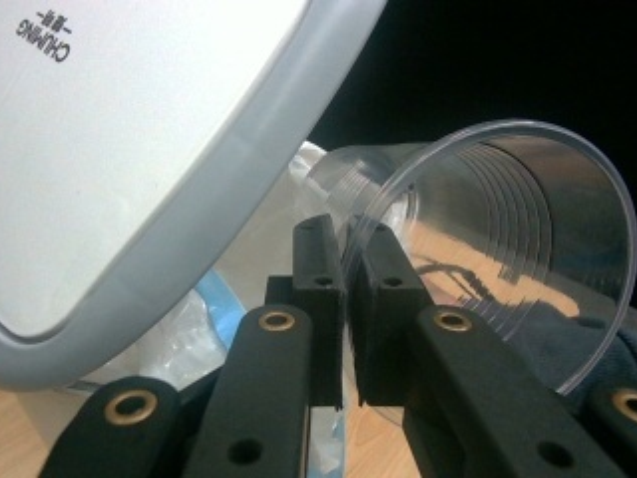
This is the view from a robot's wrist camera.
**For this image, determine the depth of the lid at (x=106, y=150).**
roughly 10.7 centimetres

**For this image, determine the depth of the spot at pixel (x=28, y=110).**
roughly 12.6 centimetres

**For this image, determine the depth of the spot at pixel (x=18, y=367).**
roughly 10.5 centimetres

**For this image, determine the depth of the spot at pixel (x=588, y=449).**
roughly 4.9 centimetres

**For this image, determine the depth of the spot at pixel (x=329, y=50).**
roughly 9.8 centimetres

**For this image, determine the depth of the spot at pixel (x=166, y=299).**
roughly 9.7 centimetres

